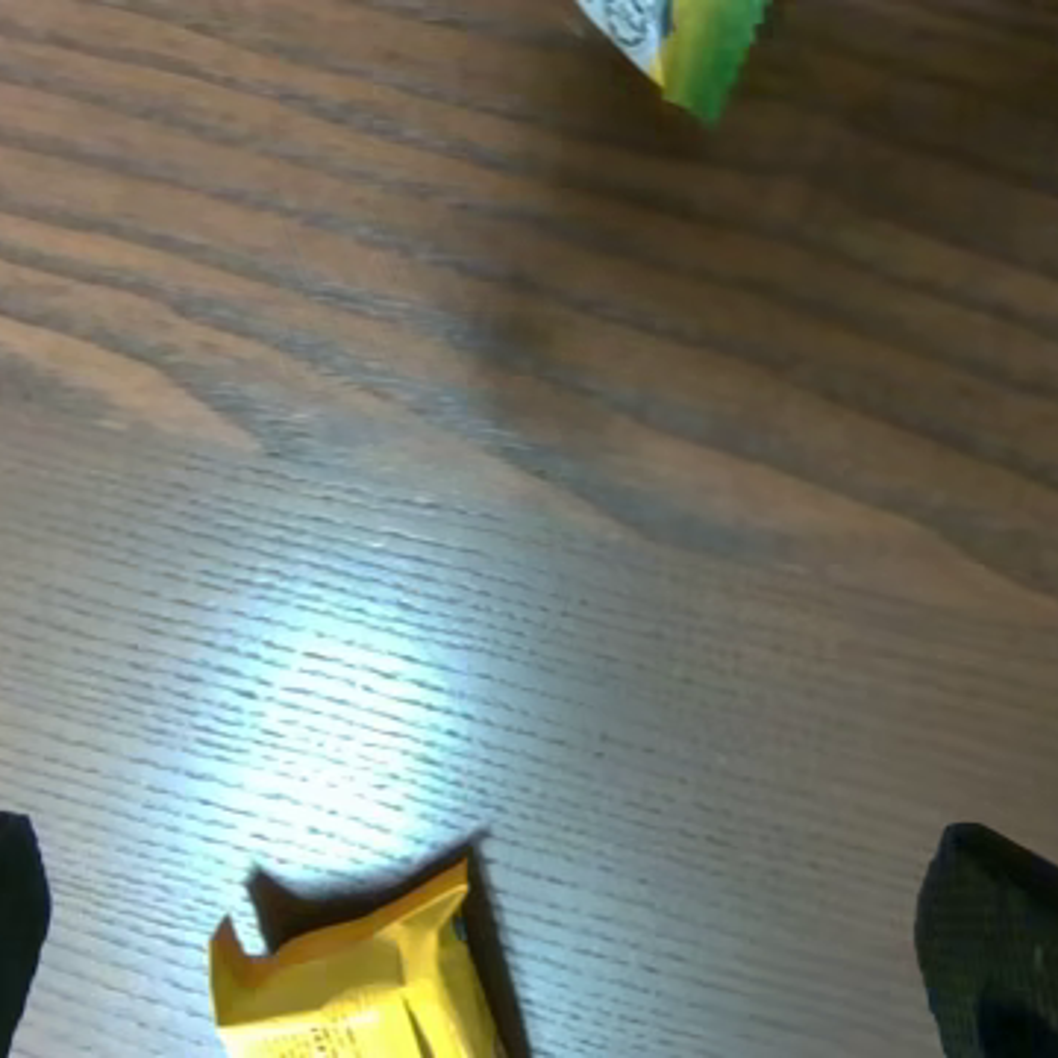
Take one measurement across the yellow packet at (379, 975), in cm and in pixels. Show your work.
Real size ≈ 5.2 cm
Edge pixels: (216, 1004), (471, 960)
Apparent size = √((471 - 216)² + (1004 - 960)²) = 259 px
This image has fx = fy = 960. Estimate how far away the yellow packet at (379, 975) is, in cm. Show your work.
Depth = focal length · real size / apparent size = 960 · 5.2 / 259 = 19.3 cm
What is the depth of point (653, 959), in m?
0.203
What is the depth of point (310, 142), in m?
0.178
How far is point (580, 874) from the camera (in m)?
0.202
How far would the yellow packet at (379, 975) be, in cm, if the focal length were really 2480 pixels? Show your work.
Depth = focal length · real size / apparent size = 2480 · 5.2 / 259 = 49.8 cm
